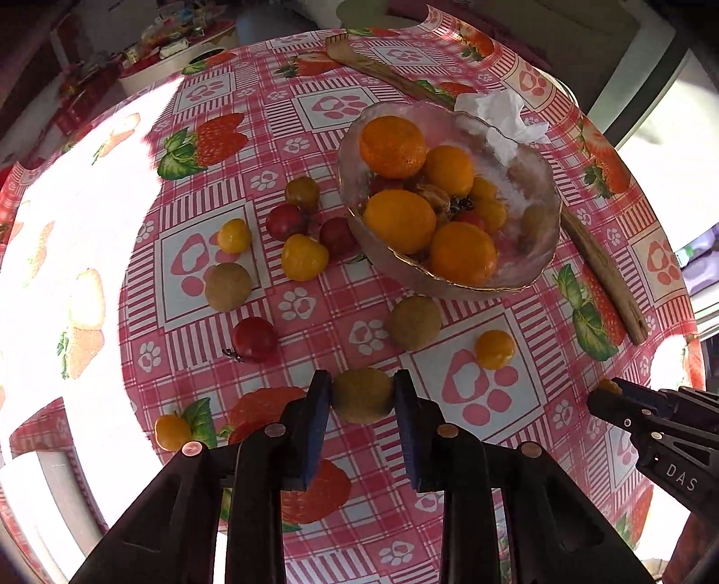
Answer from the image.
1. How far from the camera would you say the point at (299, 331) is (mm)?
139 mm
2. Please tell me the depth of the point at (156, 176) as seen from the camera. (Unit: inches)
6.5 in
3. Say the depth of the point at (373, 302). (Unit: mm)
146 mm
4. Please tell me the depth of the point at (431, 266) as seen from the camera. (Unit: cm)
13.4 cm
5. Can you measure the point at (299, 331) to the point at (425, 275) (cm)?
7.2 cm
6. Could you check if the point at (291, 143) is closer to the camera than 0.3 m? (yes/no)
yes
